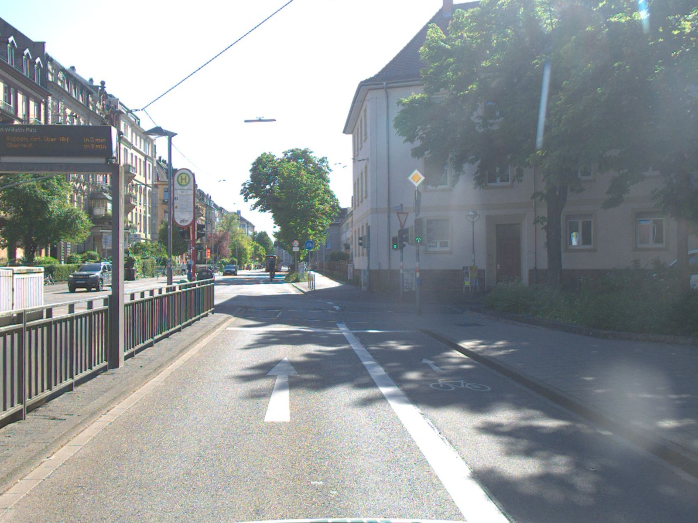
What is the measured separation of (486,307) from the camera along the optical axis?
22384 millimetres

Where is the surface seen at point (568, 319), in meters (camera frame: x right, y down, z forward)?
(4.91, 1.24, 15.91)

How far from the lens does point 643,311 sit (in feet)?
42.0

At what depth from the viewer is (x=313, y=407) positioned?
7614mm

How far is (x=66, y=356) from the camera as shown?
7.50 m

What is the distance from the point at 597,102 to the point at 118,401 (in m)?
13.2

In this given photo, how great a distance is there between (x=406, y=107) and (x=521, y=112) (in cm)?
574

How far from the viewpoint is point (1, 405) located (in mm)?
5806

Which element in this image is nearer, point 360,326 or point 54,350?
point 54,350

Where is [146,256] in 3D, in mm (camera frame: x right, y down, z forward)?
(-22836, -498, 78909)

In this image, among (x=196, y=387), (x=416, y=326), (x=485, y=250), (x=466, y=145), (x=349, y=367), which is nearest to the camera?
(x=196, y=387)

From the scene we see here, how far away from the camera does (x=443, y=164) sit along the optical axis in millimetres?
29559

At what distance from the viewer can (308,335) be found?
624 inches

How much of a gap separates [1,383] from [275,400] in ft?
10.2

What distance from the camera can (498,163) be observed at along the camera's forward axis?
30.8 m

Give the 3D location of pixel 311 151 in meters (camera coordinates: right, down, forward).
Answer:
(-4.13, -11.45, 77.01)

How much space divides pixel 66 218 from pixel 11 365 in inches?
1781

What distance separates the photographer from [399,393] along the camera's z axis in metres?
8.63

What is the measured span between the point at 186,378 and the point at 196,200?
8.49m

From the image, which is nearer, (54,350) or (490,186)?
(54,350)

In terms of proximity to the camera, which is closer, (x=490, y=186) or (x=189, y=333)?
(x=189, y=333)

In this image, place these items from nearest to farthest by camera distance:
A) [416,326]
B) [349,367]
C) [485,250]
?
1. [349,367]
2. [416,326]
3. [485,250]

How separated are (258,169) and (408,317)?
56465mm
